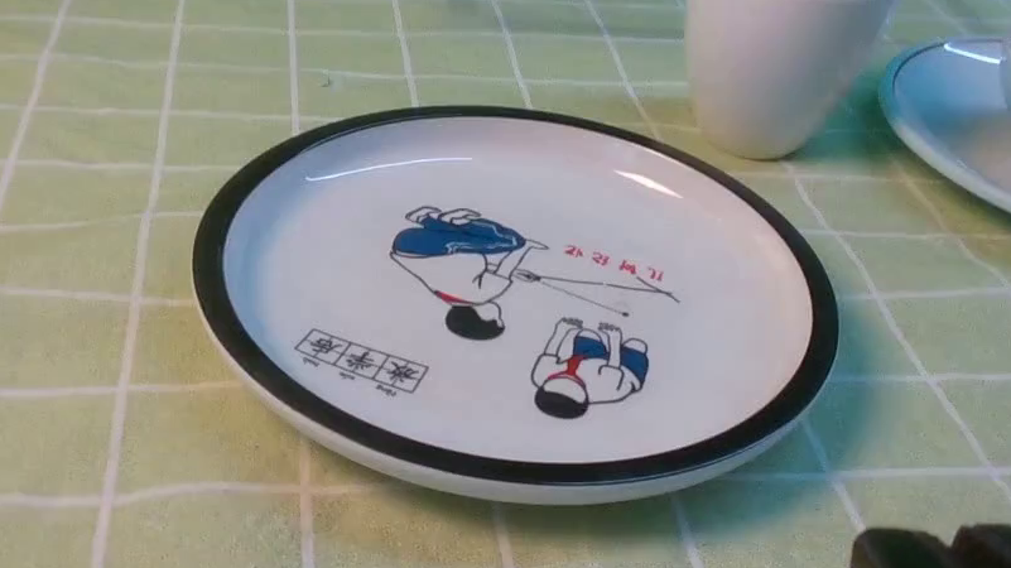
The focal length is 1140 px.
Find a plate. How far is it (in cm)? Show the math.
Location: (516, 304)
Edges: (194, 273), (835, 337)
Span in the image = sqrt((835 - 194)^2 + (337 - 273)^2) = 644 px
Actual span ≈ 18.1 cm
Depth = focal length * actual span / span in the image = 1140 * 18.1 / 644 = 32.0 cm
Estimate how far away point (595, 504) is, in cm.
29.3
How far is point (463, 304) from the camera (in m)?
0.34
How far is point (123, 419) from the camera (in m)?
0.30
